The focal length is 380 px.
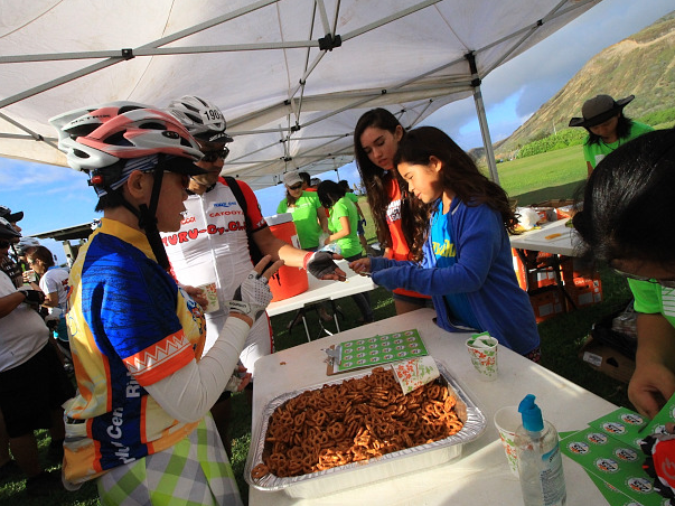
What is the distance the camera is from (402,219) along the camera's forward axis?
2814 millimetres

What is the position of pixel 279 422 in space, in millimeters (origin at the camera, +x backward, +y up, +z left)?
(-1439, -653, 227)

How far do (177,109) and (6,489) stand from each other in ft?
14.0

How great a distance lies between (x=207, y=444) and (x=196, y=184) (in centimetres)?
164

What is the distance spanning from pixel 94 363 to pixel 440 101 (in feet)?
31.9

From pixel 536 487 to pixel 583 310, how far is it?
15.5 ft

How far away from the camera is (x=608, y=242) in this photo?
3.39 feet

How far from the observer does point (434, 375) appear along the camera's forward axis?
4.86 feet

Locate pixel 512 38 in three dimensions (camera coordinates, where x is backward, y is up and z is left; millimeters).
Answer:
(-5887, 3238, -2618)

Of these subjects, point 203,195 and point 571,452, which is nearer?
point 571,452

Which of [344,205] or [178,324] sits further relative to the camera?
[344,205]

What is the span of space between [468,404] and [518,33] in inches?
241

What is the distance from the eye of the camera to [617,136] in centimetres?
422

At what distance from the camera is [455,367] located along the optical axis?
1745 millimetres

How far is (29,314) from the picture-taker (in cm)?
332

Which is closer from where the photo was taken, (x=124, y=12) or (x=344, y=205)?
(x=124, y=12)

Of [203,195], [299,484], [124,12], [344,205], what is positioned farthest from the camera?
[344,205]

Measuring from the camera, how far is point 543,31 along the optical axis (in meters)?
5.92

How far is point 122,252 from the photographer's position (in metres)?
1.13

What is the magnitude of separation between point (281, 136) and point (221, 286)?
774cm

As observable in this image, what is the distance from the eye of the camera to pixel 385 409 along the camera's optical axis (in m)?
1.39

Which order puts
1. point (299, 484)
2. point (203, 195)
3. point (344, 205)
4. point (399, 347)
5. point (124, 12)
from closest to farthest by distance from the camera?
point (299, 484), point (399, 347), point (203, 195), point (124, 12), point (344, 205)

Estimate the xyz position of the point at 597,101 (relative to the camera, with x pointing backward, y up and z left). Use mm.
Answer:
(-4059, 1555, -2648)
